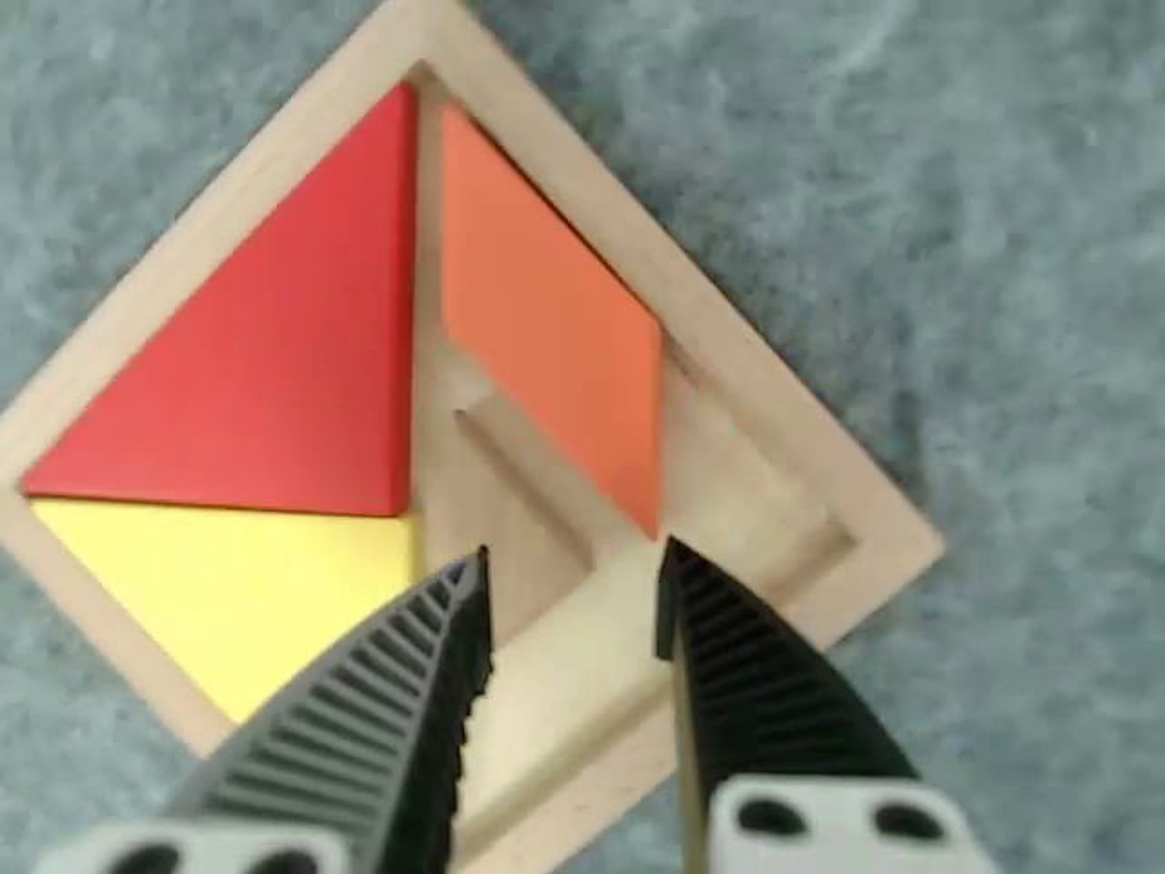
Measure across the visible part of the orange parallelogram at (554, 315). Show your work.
Real size ≈ 2.7 cm
Opposite edges: (489, 376), (607, 267)
Size in the image = sqrt((607 - 489)^2 + (376 - 267)^2) = 161 px
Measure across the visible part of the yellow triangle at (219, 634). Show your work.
Real size ≈ 3.7 cm
Opposite edges: (216, 704), (226, 510)
Size in the image = sqrt((226 - 216)^2 + (704 - 510)^2) = 194 px
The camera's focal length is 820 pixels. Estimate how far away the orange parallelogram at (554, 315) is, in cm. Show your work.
Depth = focal length * real size / size in the image = 820 * 2.7 / 161 = 13.8 cm
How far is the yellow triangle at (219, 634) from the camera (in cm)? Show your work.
Depth = focal length * real size / size in the image = 820 * 3.7 / 194 = 15.6 cm
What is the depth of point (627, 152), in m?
0.135
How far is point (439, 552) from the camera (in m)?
0.149
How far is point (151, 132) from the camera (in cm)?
14.6
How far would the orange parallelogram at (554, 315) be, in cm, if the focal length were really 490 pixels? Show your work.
Depth = focal length * real size / size in the image = 490 * 2.7 / 161 = 8.2 cm
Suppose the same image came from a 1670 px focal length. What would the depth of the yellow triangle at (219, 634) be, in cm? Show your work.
Depth = focal length * real size / size in the image = 1670 * 3.7 / 194 = 31.9 cm
